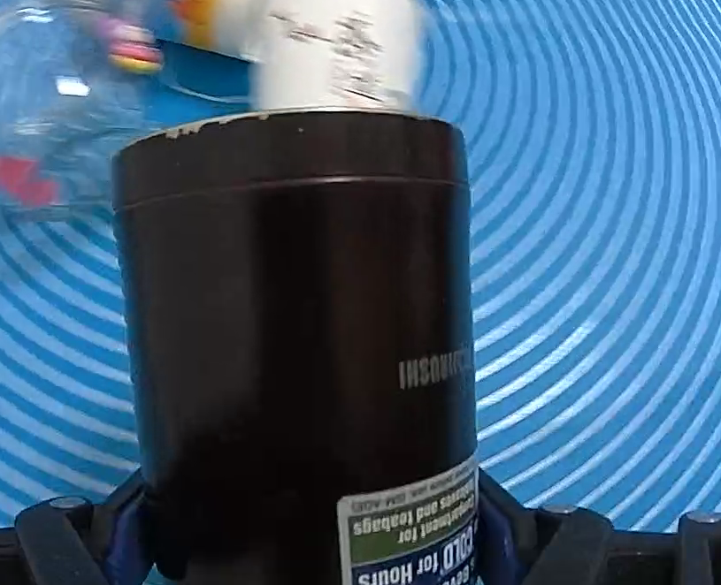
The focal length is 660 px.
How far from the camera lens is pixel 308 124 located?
0.321 feet

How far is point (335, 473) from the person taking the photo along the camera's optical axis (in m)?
0.099

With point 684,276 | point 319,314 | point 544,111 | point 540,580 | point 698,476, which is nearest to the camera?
point 540,580

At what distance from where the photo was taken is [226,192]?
0.098 meters

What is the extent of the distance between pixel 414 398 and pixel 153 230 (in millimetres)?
50

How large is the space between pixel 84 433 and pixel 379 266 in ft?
0.496

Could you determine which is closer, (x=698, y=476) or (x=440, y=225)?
(x=440, y=225)

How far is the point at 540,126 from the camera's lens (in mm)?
277

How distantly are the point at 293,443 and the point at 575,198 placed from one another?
7.94 inches

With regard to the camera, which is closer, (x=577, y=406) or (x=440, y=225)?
(x=440, y=225)

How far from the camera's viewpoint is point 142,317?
10.8 centimetres

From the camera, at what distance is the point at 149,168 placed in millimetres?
103

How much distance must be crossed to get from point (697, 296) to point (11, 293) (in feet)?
0.896

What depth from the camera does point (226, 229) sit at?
9.8 centimetres

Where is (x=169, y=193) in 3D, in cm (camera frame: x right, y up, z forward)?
(-3.0, 1.6, 10.1)

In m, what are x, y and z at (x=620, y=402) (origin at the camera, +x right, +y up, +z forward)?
(0.096, -0.039, 0.227)

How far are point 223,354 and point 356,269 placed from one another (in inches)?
0.96

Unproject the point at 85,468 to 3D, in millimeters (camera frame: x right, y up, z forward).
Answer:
(-91, -59, 201)

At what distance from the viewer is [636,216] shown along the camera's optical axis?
262 mm

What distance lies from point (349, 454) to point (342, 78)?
0.473 ft

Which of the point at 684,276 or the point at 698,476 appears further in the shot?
the point at 684,276

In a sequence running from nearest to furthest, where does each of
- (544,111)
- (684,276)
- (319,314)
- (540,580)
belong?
(540,580)
(319,314)
(684,276)
(544,111)

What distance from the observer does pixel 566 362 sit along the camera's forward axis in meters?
0.232
